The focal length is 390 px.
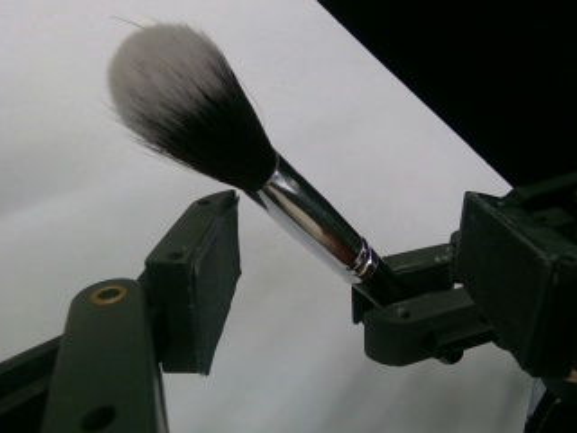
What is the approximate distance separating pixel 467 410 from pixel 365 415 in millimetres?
79

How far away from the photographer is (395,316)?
0.386ft

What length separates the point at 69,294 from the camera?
0.593ft

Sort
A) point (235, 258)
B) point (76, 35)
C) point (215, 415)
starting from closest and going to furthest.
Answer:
point (235, 258) < point (215, 415) < point (76, 35)

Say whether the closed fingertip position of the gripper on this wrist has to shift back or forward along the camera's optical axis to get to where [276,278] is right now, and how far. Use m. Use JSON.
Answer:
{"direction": "forward", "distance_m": 0.122}

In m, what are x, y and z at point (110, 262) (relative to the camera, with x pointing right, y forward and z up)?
(-0.087, 0.197, -0.023)

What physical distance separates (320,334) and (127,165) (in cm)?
14.8

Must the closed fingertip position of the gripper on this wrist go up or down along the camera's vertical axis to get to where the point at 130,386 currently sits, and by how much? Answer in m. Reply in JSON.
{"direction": "down", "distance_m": 0.019}

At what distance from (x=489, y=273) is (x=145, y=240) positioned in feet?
0.569

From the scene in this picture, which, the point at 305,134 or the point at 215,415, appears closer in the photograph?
the point at 215,415

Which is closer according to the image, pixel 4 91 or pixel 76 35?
pixel 4 91

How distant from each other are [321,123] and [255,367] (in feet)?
0.710

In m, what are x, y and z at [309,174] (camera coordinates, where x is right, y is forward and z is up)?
(0.016, 0.297, 0.032)

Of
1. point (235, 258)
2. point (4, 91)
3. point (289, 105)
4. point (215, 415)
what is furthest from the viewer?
point (289, 105)

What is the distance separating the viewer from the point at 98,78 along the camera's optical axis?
0.849ft

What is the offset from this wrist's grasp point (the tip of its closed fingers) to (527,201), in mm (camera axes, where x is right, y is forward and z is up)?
(82, 44, 8)

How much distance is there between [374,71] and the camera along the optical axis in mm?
448

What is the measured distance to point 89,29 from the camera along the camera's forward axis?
280 mm

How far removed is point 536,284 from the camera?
7.0 centimetres

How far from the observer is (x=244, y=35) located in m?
0.365

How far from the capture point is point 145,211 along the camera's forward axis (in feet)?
0.722

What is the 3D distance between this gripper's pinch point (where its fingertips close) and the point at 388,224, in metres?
0.203

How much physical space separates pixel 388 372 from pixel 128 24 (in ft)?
1.008

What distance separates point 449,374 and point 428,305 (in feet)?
0.533

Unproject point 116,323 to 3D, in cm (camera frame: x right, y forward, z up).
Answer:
(-2.6, 6.1, -1.7)

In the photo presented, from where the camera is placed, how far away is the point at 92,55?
10.54 inches

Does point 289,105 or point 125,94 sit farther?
point 289,105
